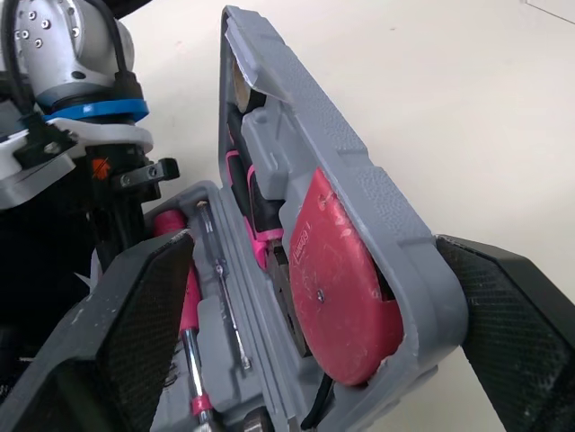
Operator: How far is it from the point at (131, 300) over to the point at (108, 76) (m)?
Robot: 0.214
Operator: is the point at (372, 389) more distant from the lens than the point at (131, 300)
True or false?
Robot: True.
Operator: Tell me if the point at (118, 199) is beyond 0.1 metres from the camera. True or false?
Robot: True.
